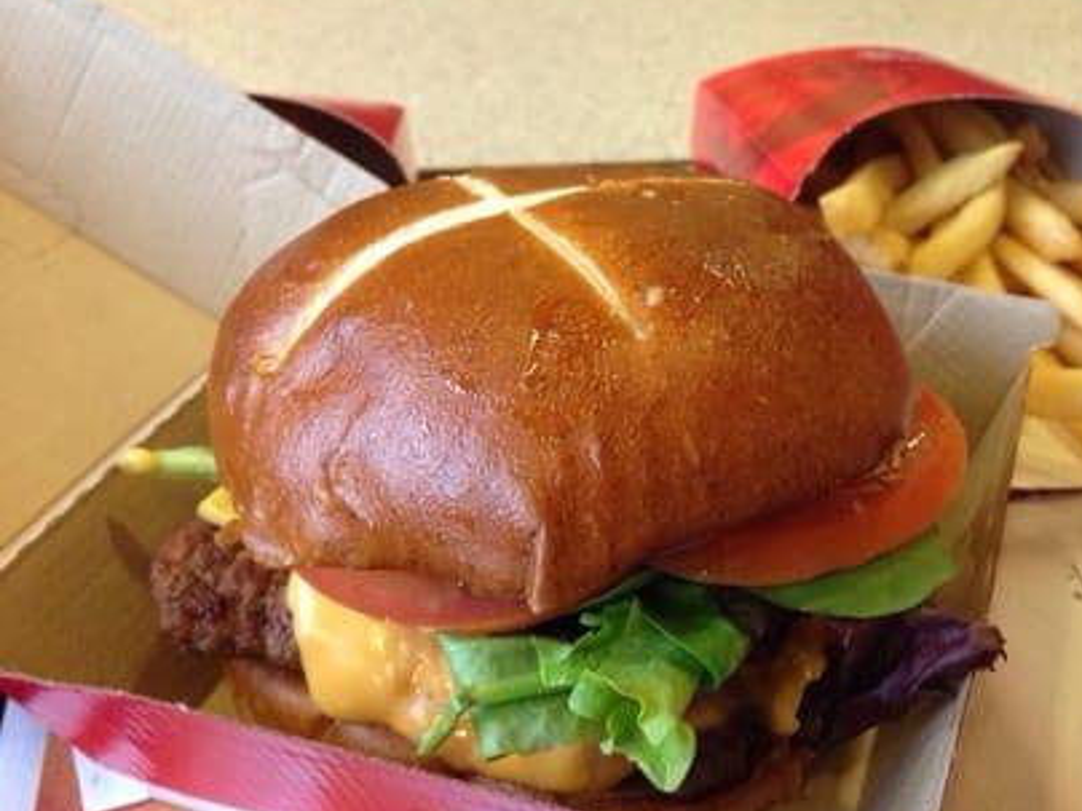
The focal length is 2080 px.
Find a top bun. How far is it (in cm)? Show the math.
Location: (547, 381)
Opposite edges: (210, 418), (895, 343)
Size in pixels = sqrt((895 - 210)**2 + (418 - 343)**2) = 689 px
Physical size ~ 9.9 cm
Distance from the camera = focal length * physical size / size in pixels = 2080 * 9.9 / 689 = 29.9 cm
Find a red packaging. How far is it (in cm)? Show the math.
Location: (812, 108)
Opposite edges: (692, 137), (1002, 84)
Size in pixels = sqrt((1002 - 692)**2 + (137 - 84)**2) = 314 px
Physical size ~ 6.6 cm
Distance from the camera = focal length * physical size / size in pixels = 2080 * 6.6 / 314 = 43.7 cm
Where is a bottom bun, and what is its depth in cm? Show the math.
Location: (620, 804)
Opposite edges: (234, 702), (796, 793)
Size in pixels = sqrt((796 - 234)**2 + (793 - 702)**2) = 569 px
Physical size ~ 8.8 cm
Distance from the camera = focal length * physical size / size in pixels = 2080 * 8.8 / 569 = 32.2 cm
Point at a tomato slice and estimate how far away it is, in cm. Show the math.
Location: (842, 515)
Opposite edges: (670, 574), (965, 451)
Size in pixels = sqrt((965 - 670)**2 + (574 - 451)**2) = 320 px
Physical size ~ 4.8 cm
Distance from the camera = focal length * physical size / size in pixels = 2080 * 4.8 / 320 = 31.2 cm
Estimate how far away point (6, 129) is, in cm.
37.3
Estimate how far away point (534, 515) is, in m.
0.286
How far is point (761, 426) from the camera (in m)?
0.299
